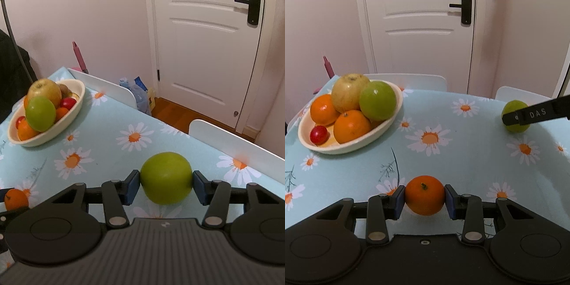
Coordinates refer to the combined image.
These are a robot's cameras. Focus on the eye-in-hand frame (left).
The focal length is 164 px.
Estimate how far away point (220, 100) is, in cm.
116.3
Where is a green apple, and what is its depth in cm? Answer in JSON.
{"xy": [166, 178], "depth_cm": 12.5}
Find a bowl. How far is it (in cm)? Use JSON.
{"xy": [75, 109], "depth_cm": 24.7}
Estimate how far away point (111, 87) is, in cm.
28.2
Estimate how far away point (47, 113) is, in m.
0.196
